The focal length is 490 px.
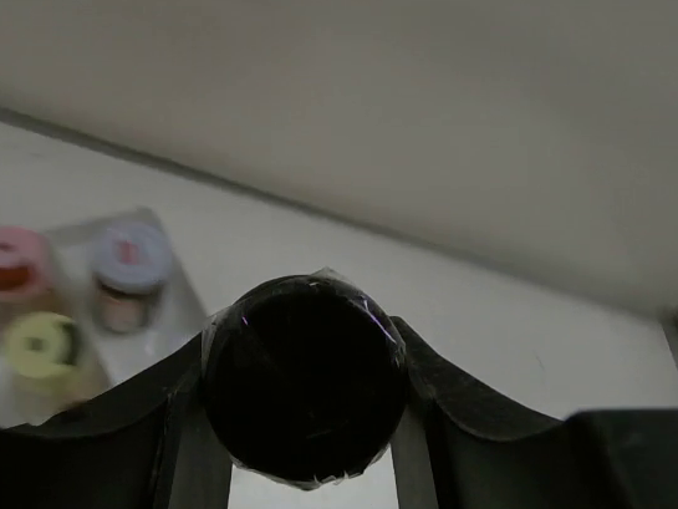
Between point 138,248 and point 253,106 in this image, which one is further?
point 253,106

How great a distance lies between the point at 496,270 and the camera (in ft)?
2.21

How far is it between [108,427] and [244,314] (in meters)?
0.04

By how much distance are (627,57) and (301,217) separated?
1.226 ft

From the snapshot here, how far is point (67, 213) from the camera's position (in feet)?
1.61

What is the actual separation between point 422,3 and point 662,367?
59.6 centimetres

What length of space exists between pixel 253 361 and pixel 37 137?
1.802 ft

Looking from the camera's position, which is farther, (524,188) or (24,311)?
(524,188)

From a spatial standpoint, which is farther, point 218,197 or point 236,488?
point 218,197

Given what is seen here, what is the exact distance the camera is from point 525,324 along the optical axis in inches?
24.91

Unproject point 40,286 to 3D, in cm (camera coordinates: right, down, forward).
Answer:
(-23.1, 2.5, 37.1)

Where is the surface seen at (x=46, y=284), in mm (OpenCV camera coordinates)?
(-230, 23, 377)

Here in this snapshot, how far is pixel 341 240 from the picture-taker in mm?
602

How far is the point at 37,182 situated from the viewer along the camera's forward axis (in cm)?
50.0

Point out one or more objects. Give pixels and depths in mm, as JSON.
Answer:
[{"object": "small dark-capped jar", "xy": [304, 352], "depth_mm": 109}, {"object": "silvery-lidded jar", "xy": [130, 250], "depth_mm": 387}]

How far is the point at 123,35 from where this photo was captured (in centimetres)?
46.2

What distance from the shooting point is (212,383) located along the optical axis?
101 mm

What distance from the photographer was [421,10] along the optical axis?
43.5cm
